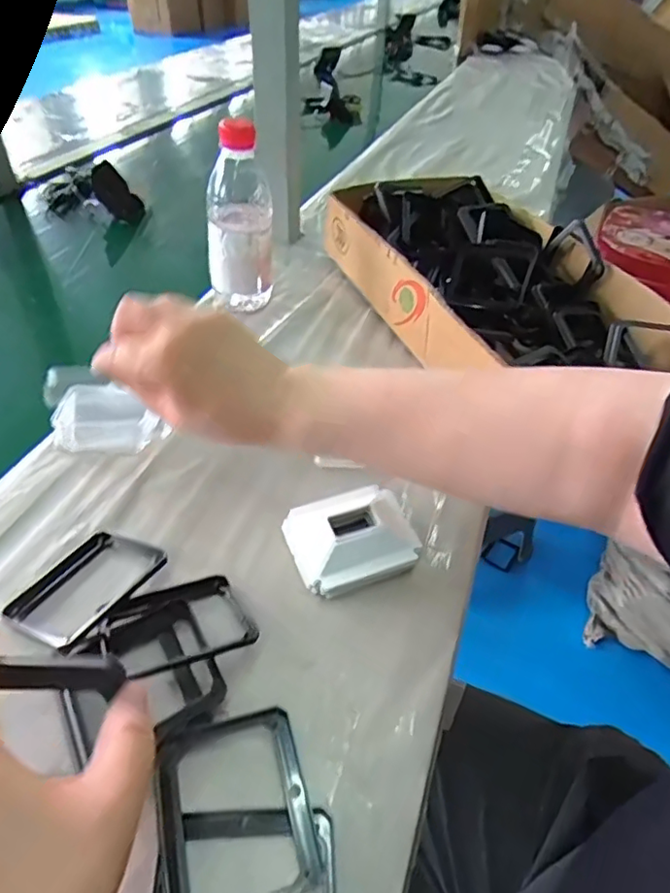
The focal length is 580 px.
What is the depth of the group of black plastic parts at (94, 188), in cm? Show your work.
Edge pixels: (43, 193), (144, 204)
Physical span ≈ 14.3 cm
Span in pixels = √((144 − 43)² + (204 − 193)²) = 102 px
Depth = focal length × physical span ÷ span in pixels = 580 × 14.3 ÷ 102 = 81.3 cm
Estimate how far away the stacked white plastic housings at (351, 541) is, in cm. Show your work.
Edge pixels: (292, 560), (407, 519)
Physical span ≈ 8.1 cm
Span in pixels = √((407 − 292)² + (560 − 519)²) = 122 px
Depth = focal length × physical span ÷ span in pixels = 580 × 8.1 ÷ 122 = 38.5 cm
